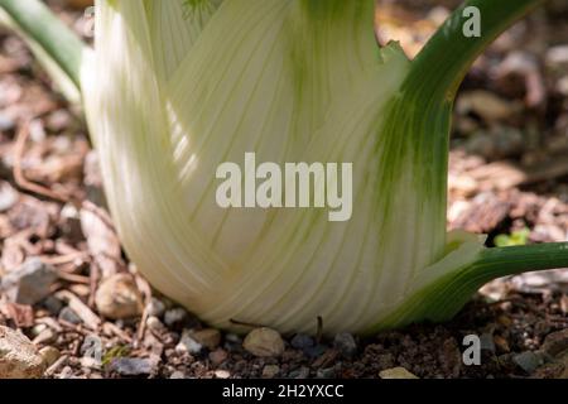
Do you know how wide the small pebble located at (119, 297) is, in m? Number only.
0.014
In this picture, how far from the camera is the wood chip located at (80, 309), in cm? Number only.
39.8
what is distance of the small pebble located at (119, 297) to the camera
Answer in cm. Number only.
39.3
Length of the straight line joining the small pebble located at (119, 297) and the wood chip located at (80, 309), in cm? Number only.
1.3
